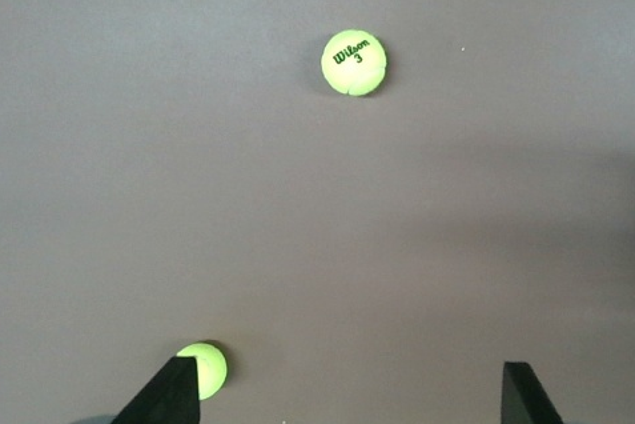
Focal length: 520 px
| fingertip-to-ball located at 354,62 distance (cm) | 41.4 |
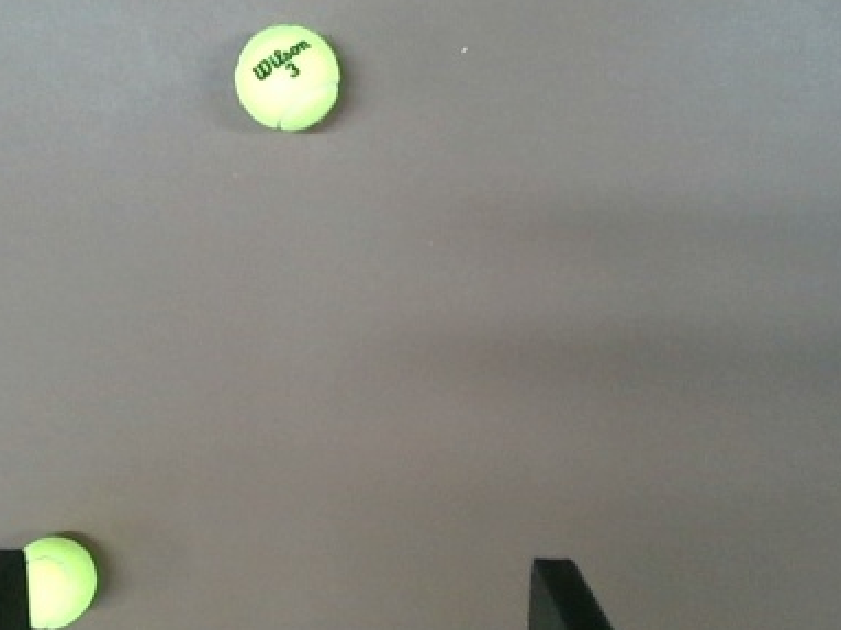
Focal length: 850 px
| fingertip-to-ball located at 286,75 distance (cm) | 42.3 |
